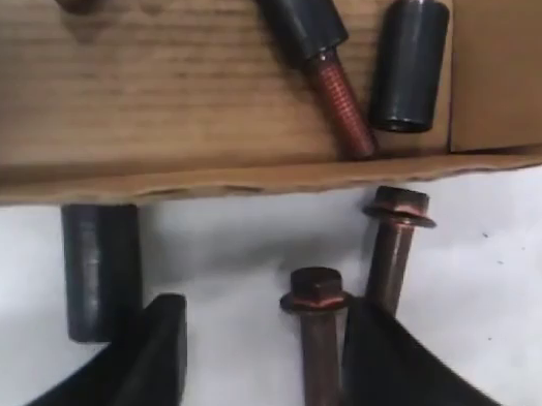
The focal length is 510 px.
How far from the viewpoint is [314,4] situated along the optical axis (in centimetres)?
12.9

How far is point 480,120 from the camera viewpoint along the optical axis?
14.8cm

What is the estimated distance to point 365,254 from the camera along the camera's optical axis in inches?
6.09

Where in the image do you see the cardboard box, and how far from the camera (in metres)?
(241, 177), 0.115 metres

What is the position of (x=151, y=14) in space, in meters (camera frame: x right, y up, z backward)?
(-0.031, 0.049, -0.132)

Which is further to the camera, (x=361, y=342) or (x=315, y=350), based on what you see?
(x=315, y=350)

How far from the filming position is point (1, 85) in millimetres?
122

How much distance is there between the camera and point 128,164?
0.432ft

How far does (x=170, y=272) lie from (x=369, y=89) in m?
0.077

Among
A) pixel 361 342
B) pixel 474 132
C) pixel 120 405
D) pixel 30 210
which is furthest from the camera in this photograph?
pixel 474 132

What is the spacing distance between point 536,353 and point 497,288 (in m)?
0.028

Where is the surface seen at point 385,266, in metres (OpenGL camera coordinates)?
(0.032, -0.018, -0.146)

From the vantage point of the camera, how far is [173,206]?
5.42 inches

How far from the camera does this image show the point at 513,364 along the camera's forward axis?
0.564 ft

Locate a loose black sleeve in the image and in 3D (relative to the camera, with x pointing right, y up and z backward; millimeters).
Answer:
(100, 270), at (-40, -16, -119)

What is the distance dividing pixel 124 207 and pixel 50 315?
36 millimetres

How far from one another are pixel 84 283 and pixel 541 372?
0.150 m

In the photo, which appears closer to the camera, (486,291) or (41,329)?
(41,329)

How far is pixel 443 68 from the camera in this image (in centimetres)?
15.7
